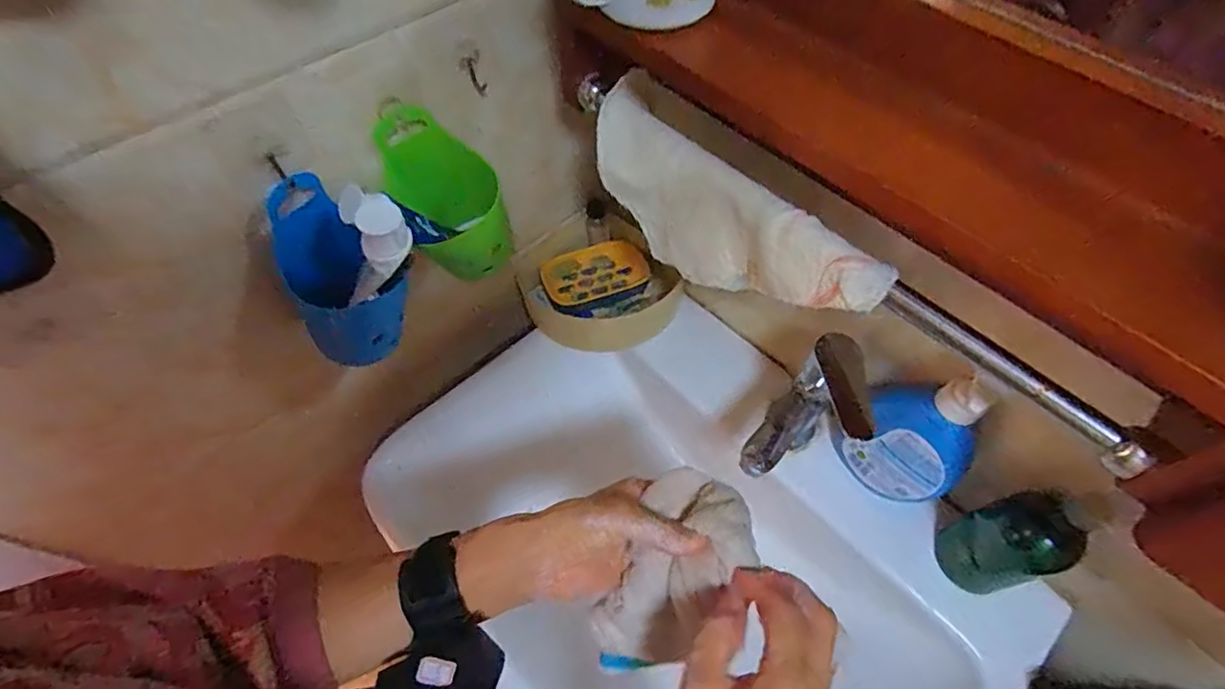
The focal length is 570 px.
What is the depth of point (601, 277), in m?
0.713
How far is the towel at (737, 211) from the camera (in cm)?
45.5
